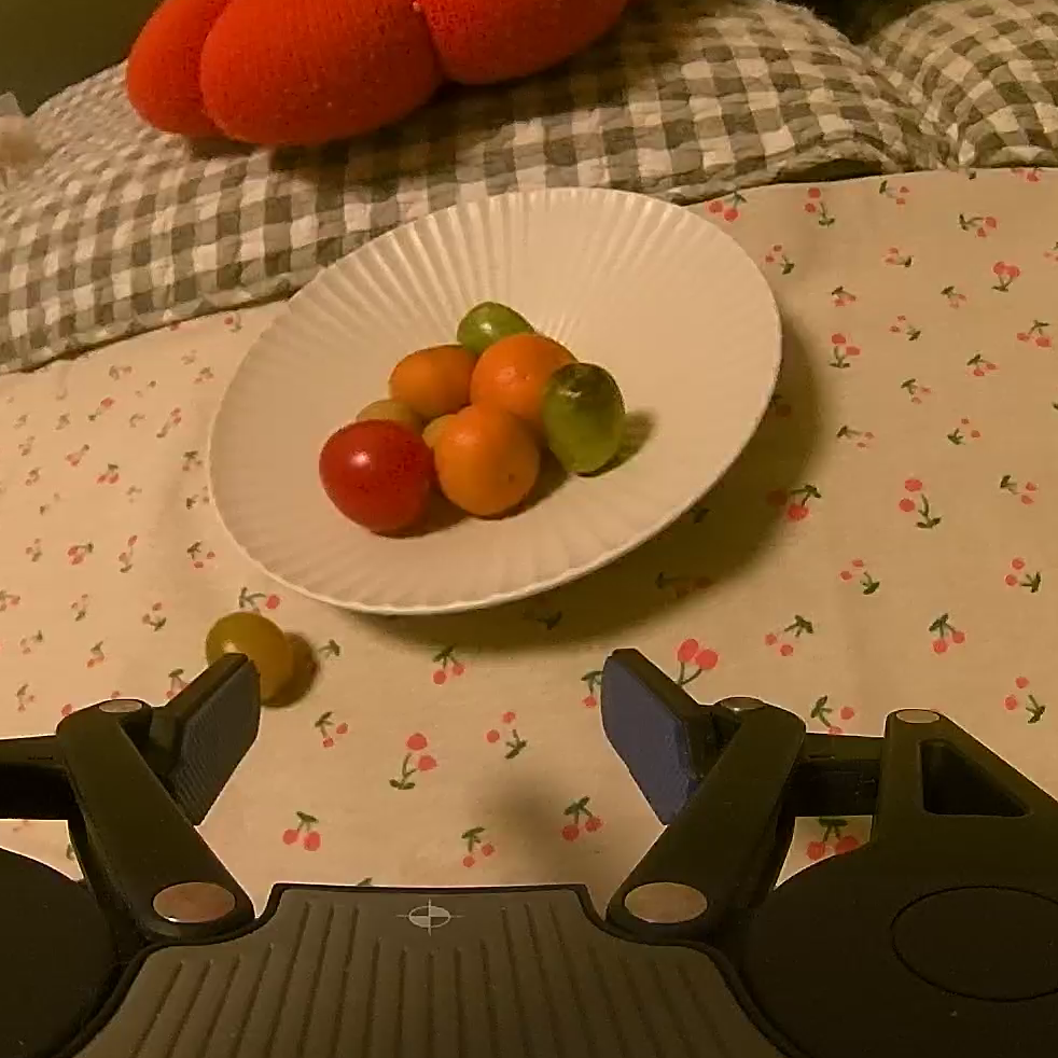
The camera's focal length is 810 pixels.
> If the camera image were flipped horizontally, on which side of the tomato at (x=374, y=465) would the green fruit at (x=583, y=413) appear, left or right?
Left.
> If the tomato at (x=374, y=465) were pulled directly toward the green fruit at (x=583, y=413), would it move to the left or right in the image?
Right.
> If every pixel's x were replaced by width minus x, which side would the cherry-print cloth at (x=1008, y=500) land on, right or left?
Left.
